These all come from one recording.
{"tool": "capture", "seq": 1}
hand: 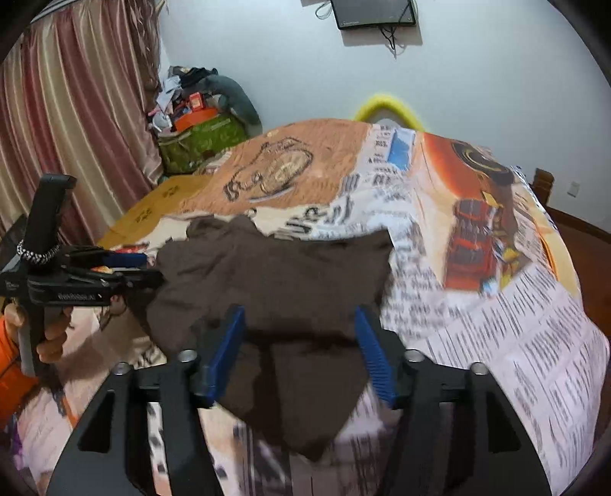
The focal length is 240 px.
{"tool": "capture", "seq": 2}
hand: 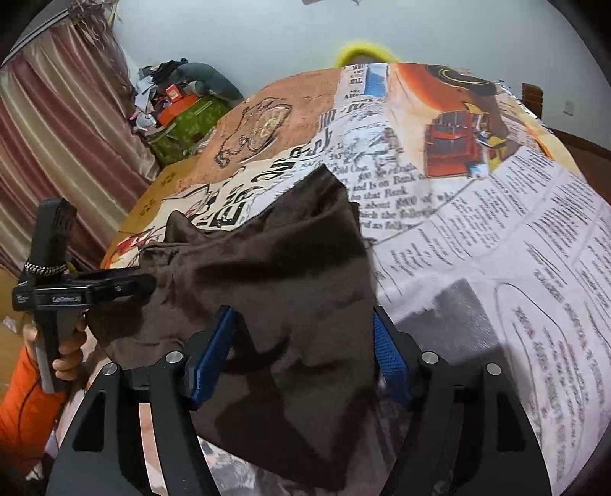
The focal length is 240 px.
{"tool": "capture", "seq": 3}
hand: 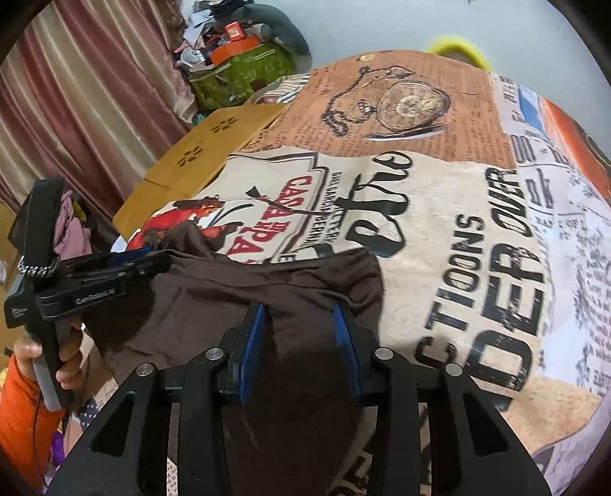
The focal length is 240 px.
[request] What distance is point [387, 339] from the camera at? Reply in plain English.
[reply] Relative to the camera, point [387, 339] sits at a depth of 10.3 centimetres.
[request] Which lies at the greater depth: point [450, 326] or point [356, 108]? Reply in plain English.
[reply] Of point [450, 326] and point [356, 108], the more remote from the camera is point [356, 108].
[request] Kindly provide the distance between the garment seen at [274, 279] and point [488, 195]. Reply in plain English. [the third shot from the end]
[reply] The straight-line distance between the garment seen at [274, 279] and point [488, 195] is 39.6 centimetres.
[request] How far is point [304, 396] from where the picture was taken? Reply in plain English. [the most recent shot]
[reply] The estimated depth of point [304, 396] from the camera is 10.2 centimetres.
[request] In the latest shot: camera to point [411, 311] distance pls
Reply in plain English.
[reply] The camera sees point [411, 311] at a depth of 10.6 centimetres.
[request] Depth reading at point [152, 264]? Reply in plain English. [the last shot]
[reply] Judging by eye, point [152, 264] is 17.4 centimetres from the camera.
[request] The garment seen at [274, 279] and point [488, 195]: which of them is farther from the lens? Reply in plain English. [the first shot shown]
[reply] Looking at the garment seen at [274, 279] and point [488, 195], the one further back is point [488, 195].
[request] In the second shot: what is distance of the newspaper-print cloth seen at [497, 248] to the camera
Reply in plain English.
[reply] The range from the camera to the newspaper-print cloth seen at [497, 248] is 9.9 centimetres.
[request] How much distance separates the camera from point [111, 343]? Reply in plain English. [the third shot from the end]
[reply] The depth of point [111, 343] is 18.8 centimetres.
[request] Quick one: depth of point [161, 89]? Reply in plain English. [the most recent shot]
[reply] The distance between the camera and point [161, 89] comes out to 104.9 centimetres.
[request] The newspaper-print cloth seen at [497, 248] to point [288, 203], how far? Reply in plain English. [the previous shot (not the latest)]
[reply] The estimated distance from point [288, 203] to the newspaper-print cloth seen at [497, 248] is 13.3 centimetres.
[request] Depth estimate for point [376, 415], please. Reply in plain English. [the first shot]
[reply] Judging by eye, point [376, 415] is 11.4 centimetres from the camera.
